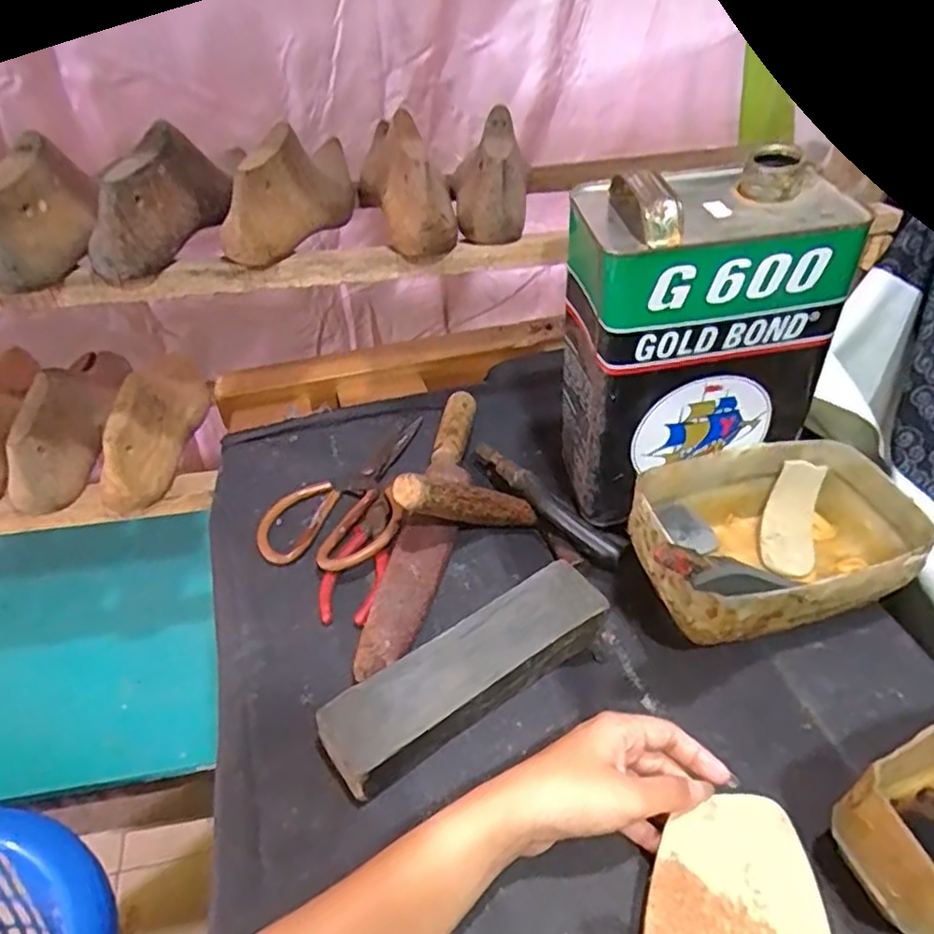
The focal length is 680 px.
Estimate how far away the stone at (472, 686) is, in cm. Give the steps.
Opposite edges: (331, 762), (589, 582)
True size ≈ 20.0 cm
Size in the image = √((589 - 331)² + (762 - 582)²) = 315 px
Distance = focal length · true size / size in the image = 680 · 20.0 / 315 = 43.2 cm
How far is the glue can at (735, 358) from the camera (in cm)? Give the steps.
Opposite edges: (621, 175), (621, 524)
True size ≈ 25.5 cm
Size in the image = 524 - 175 = 349 px
Distance = focal length · true size / size in the image = 680 · 25.5 / 349 = 49.7 cm
